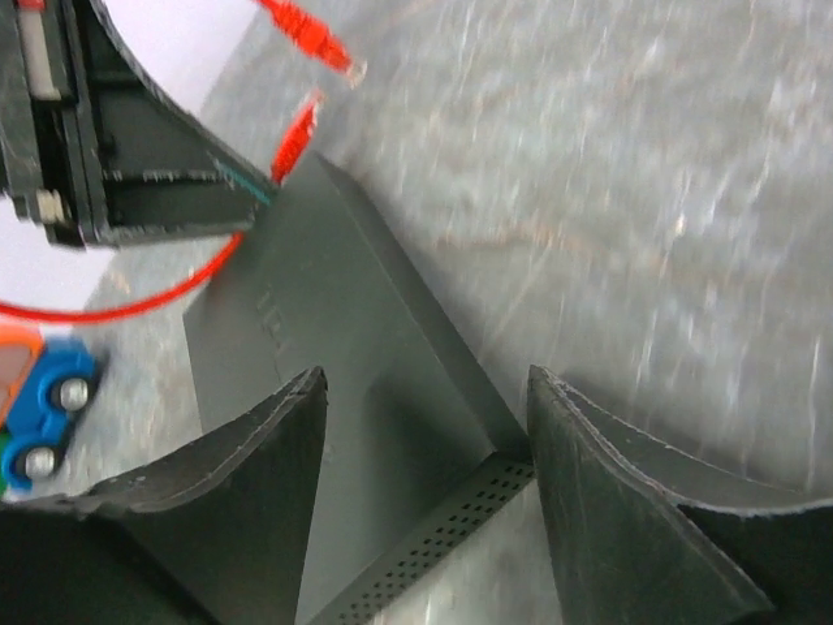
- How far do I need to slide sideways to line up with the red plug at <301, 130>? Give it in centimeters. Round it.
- 6 centimeters left
